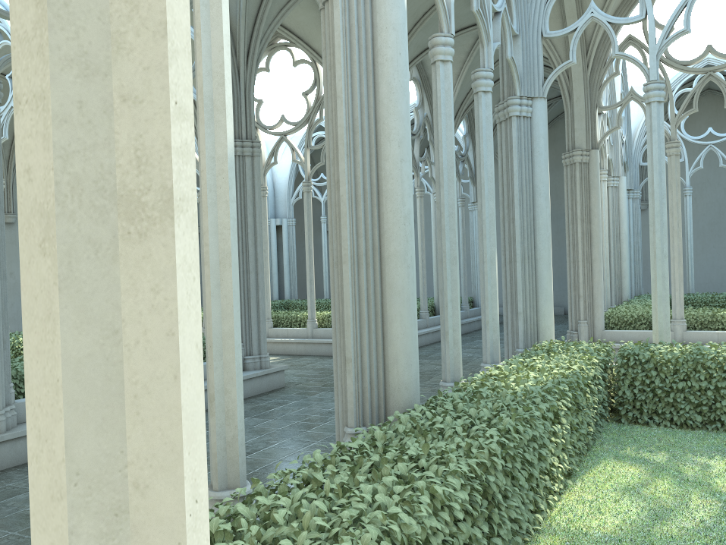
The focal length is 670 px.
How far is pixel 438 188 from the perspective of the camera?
638 cm

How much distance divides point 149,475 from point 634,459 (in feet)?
20.5

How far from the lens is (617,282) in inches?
665

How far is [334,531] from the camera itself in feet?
8.15

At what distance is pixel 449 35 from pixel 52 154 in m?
6.15

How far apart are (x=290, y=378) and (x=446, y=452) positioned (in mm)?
8963

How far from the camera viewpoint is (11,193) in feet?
68.8

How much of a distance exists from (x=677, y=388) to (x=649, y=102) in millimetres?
3478

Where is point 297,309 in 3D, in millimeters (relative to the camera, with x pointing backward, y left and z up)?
(-24878, 2408, -1361)

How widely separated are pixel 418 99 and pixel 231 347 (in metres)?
15.7

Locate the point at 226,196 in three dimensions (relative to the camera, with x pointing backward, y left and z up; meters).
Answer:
(-3.37, 0.68, 0.38)

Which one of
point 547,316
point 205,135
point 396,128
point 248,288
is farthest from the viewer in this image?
point 248,288

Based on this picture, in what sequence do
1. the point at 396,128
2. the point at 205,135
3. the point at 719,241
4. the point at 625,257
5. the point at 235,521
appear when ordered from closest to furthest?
the point at 235,521 → the point at 205,135 → the point at 396,128 → the point at 625,257 → the point at 719,241

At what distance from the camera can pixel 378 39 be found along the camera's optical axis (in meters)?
4.69

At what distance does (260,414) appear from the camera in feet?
29.7

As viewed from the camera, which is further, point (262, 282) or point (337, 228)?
point (262, 282)

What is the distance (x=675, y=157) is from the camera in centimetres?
1224

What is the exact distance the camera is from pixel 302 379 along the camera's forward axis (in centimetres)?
1204

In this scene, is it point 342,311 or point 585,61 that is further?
point 585,61

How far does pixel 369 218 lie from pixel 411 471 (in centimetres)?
189

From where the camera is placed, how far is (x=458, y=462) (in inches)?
135

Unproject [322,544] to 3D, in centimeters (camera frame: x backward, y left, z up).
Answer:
(-263, 16, -107)

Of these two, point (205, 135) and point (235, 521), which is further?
point (205, 135)
